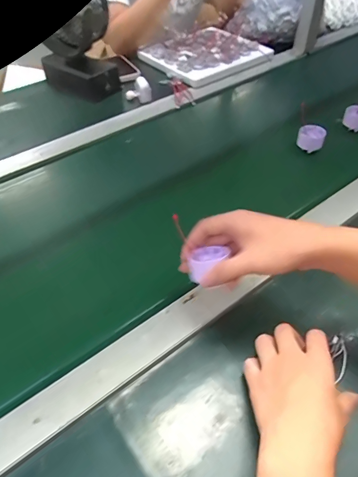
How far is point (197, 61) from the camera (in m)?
0.926
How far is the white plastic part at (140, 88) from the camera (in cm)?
80.9
